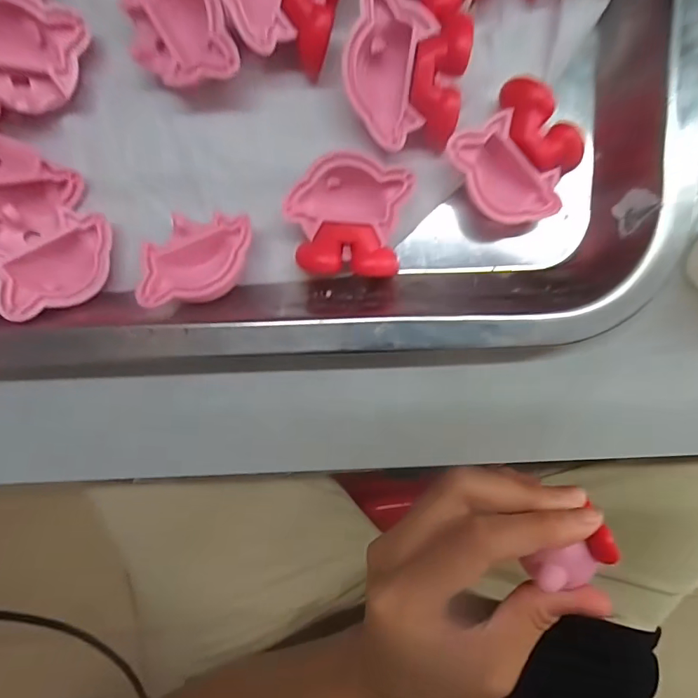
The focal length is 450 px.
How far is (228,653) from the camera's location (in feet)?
0.983

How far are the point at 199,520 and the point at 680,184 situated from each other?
31.6cm

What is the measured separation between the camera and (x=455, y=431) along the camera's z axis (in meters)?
0.157

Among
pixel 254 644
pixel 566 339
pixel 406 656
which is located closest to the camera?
pixel 566 339

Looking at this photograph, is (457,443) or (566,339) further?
(457,443)

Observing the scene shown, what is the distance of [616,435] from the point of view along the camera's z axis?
0.488 ft

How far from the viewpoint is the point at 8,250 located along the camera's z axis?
14.2cm

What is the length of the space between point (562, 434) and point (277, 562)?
9.63 inches

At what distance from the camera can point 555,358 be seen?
15.1 centimetres

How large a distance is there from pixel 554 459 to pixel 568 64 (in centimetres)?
13.0

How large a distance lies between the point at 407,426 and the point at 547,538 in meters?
0.061

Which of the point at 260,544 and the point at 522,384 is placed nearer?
the point at 522,384

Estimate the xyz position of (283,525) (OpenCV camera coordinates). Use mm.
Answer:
(-47, 132, 323)

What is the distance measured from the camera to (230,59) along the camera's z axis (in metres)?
0.135

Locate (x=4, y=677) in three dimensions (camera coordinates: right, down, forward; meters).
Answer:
(-1.093, 1.063, 1.456)

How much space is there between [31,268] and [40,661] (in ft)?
6.490

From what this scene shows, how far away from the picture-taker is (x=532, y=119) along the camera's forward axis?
12.8 cm

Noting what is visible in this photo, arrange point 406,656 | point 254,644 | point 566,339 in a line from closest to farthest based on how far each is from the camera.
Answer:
point 566,339
point 406,656
point 254,644

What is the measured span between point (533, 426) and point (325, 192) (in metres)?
0.106

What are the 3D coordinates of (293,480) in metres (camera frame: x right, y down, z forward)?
(-0.040, 0.101, 0.333)

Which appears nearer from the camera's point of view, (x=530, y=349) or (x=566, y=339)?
(x=566, y=339)

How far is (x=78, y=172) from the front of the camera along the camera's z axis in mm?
153

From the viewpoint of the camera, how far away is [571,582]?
14.3 cm
